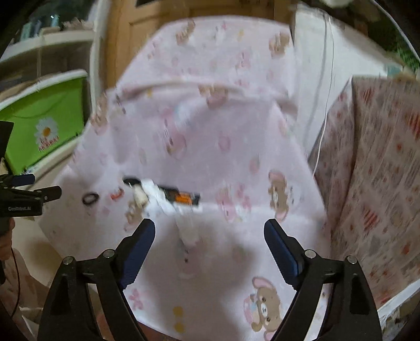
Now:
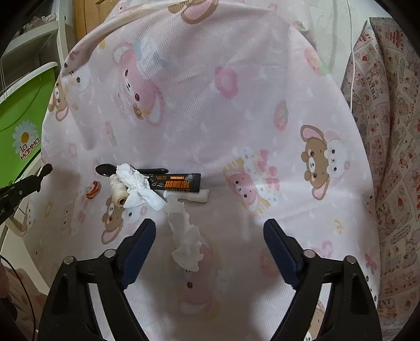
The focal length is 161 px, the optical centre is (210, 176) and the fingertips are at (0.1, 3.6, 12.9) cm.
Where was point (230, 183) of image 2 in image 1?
[218, 203]
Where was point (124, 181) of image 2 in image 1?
[146, 192]
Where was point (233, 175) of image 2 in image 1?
[221, 198]
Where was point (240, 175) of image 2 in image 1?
[225, 199]
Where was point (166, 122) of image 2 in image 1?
[184, 159]
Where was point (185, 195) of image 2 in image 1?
[189, 207]
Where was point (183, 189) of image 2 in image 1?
[187, 203]
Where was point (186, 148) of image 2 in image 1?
[193, 177]
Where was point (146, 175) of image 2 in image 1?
[163, 190]
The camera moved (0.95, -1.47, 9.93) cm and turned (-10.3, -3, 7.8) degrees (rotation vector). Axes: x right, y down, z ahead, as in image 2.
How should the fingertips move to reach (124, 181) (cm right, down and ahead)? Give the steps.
In image 1: (146, 192)
Lens distortion: too large to triangulate
Depth by eye ≈ 18.0 cm
Right of the camera ≈ -10.7 cm
Down from the camera ≈ 0.6 cm
Offset = (right, down, depth) - fingertips = (-10.7, 0.6, 18.0) - (0.1, 3.6, 12.9) = (-10.8, -3.0, 5.1) cm
Between the fingers? no
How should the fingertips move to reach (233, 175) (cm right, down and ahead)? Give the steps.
In image 1: (221, 198)
Lens distortion: small
Corrected for the turn = (221, 198) rotated by (10.3, 3, -7.8) degrees = (230, 167)
Shift in y = 167 - 175 = -8 px, too small to triangulate
Depth by eye ≈ 18.0 cm
Right of the camera = (x - centre x) × depth / focal length = (233 - 210) × 18.0 / 161 = 2.6 cm
Down from the camera = (y - centre y) × depth / focal length = (175 - 176) × 18.0 / 161 = -0.1 cm
Offset = (right, down, depth) - fingertips = (2.6, -0.1, 18.0) - (0.1, 3.6, 12.9) = (2.5, -3.7, 5.1) cm
Between the fingers? no
